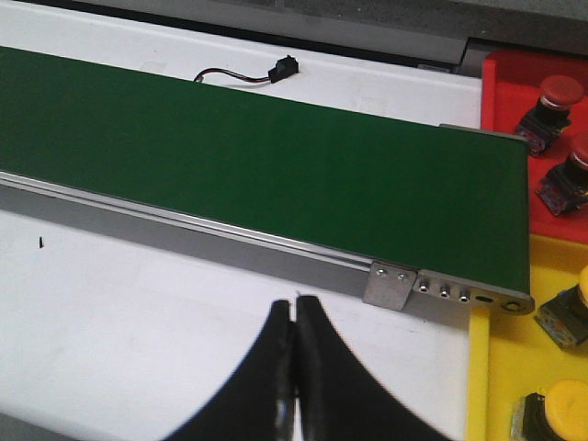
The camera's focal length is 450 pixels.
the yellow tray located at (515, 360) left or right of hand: right
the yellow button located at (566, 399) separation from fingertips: 9.3 inches
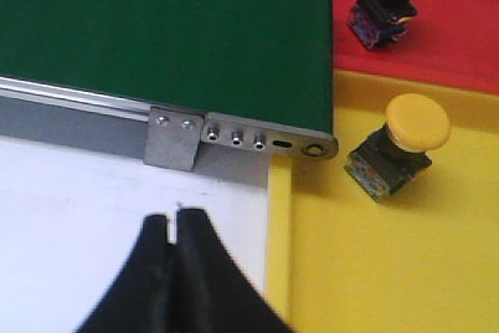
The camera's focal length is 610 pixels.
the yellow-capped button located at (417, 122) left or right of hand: right
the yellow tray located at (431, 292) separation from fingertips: 12.6 inches
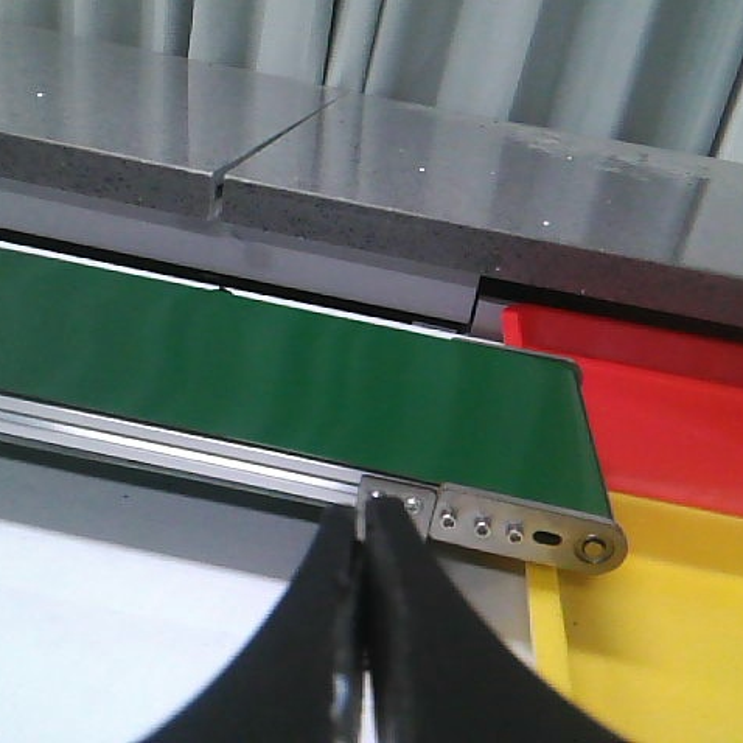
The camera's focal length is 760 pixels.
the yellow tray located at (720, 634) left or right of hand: right
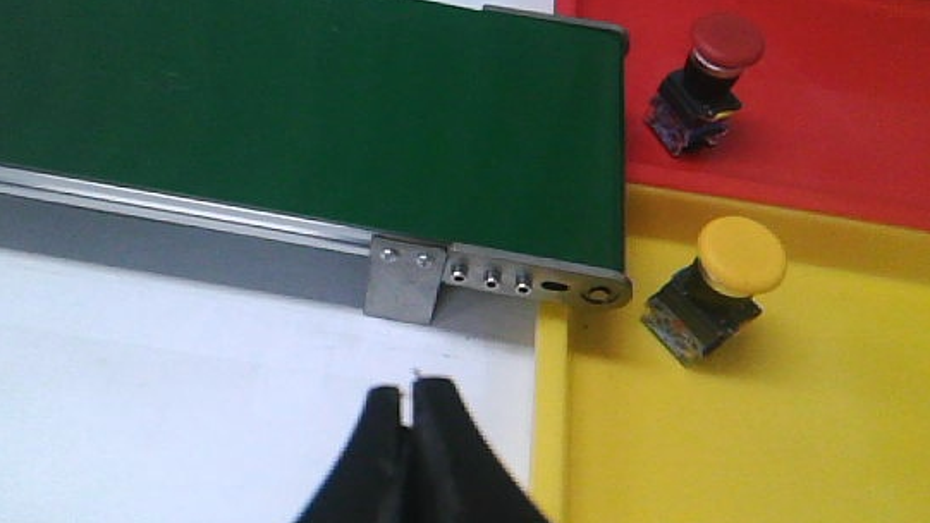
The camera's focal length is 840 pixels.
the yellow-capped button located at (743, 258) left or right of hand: right
